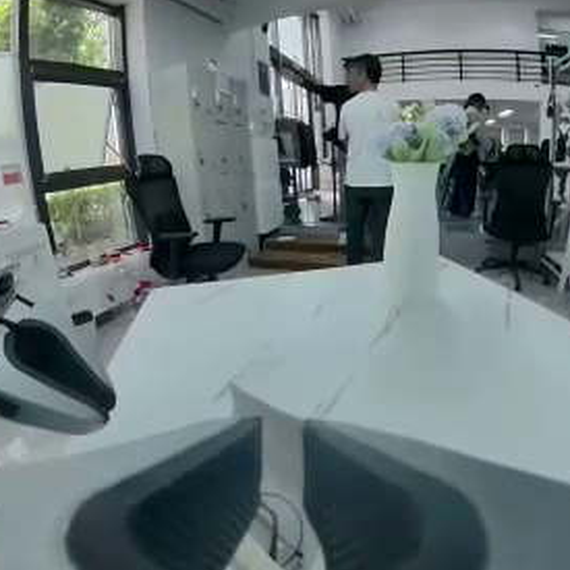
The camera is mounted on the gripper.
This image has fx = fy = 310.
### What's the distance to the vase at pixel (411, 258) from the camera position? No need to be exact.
Roughly 48 centimetres

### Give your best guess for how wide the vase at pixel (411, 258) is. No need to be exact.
Roughly 8 centimetres

